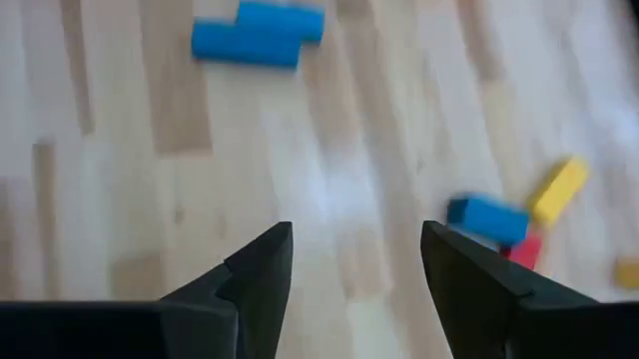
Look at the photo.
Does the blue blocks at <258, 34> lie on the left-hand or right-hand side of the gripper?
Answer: Left.
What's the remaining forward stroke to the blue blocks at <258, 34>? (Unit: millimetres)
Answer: Roughly 212mm.
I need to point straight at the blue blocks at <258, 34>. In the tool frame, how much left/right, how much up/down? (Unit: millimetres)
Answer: Left: 69mm; up: 78mm.
